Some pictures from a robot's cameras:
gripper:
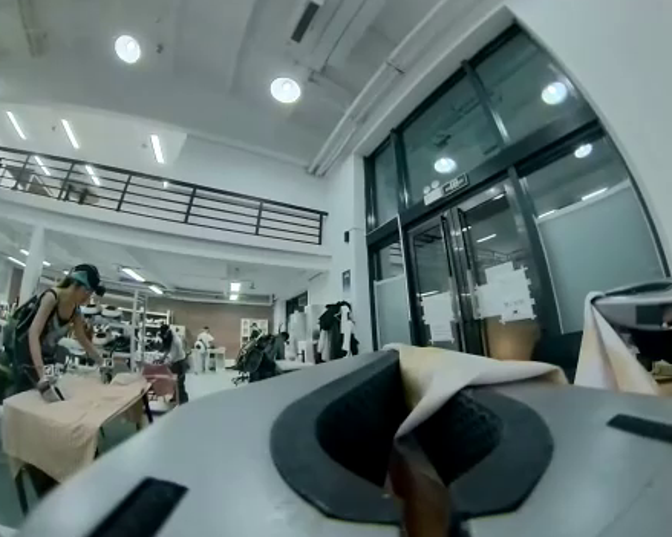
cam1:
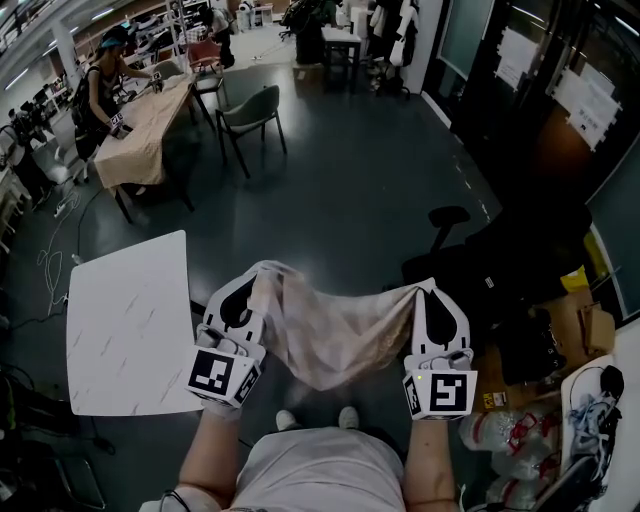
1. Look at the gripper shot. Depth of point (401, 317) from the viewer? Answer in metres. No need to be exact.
3.1 meters
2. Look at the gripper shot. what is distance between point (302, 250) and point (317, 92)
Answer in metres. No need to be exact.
3.0 meters
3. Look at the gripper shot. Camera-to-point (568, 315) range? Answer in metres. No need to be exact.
1.3 meters
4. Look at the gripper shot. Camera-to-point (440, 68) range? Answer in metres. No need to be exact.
2.3 meters
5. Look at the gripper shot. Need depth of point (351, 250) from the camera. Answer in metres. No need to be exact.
3.8 meters
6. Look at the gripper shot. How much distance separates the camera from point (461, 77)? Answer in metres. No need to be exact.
2.2 meters
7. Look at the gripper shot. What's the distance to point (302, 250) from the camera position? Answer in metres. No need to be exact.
4.4 meters
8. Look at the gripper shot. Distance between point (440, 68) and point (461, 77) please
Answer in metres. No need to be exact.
0.3 meters
